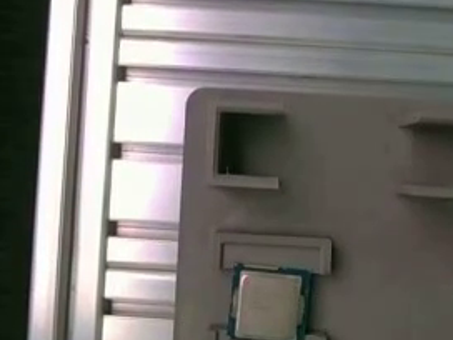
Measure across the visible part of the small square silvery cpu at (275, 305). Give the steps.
Actual size: about 3.6 cm
Endpoints: (231, 301), (306, 308)
Size in the image = sqrt((306 - 231)^2 + (308 - 301)^2) = 75 px
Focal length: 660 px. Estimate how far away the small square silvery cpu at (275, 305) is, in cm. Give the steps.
Depth = focal length * actual size / size in the image = 660 * 3.6 / 75 = 31.7 cm
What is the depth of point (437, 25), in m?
0.343
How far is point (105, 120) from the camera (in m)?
0.341
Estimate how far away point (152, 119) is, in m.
0.341
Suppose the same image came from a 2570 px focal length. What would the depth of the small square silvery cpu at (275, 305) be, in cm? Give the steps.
Depth = focal length * actual size / size in the image = 2570 * 3.6 / 75 = 123.4 cm
